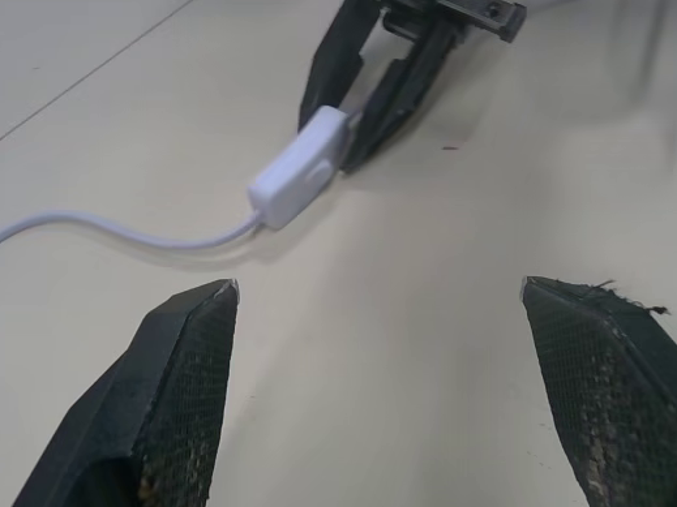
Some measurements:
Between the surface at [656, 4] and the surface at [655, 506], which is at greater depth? The surface at [656, 4]
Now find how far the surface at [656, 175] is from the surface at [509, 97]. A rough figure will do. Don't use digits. Eight centimetres
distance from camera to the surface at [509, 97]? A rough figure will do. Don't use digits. Twenty-five centimetres
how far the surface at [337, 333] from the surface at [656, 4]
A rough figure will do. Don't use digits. Twenty-six centimetres
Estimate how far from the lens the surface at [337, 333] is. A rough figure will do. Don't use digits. Eighteen centimetres
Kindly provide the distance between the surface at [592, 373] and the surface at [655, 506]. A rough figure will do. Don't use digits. Two centimetres
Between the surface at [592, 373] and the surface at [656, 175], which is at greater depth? The surface at [656, 175]
